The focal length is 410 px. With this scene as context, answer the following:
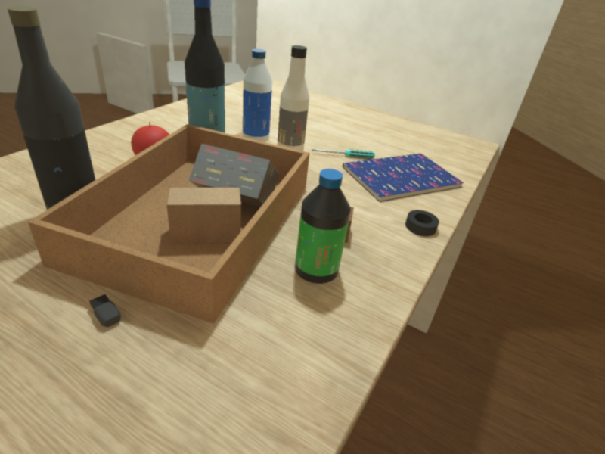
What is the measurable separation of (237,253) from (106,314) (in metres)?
0.170

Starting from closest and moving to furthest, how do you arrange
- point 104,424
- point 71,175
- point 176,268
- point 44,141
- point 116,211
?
point 104,424, point 176,268, point 44,141, point 71,175, point 116,211

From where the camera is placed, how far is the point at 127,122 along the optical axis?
3.225 feet

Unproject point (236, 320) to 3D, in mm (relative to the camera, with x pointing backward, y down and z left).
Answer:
(-521, 119, 84)

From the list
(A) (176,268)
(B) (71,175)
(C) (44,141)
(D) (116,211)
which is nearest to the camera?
(A) (176,268)

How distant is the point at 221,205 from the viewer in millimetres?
598

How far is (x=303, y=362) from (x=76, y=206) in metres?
0.387

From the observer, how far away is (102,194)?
0.626 meters

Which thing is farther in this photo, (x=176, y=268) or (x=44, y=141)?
(x=44, y=141)

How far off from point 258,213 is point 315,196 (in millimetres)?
100

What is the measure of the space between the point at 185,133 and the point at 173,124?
21.7cm

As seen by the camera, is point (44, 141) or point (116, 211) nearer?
point (44, 141)

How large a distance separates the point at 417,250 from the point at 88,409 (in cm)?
50.7

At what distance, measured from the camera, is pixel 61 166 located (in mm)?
572

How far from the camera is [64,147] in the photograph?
22.08 inches

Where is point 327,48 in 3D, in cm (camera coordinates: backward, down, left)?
(-123.0, -53.7, -7.4)

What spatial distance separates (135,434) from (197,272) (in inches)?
6.83

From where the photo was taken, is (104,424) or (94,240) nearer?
(104,424)

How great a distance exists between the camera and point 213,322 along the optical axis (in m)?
0.512

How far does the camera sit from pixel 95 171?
784 millimetres

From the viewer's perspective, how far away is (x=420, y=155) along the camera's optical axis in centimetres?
96.7

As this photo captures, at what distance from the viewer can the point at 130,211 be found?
2.244ft

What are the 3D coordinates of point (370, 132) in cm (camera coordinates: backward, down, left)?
(-108.6, -25.1, -17.9)
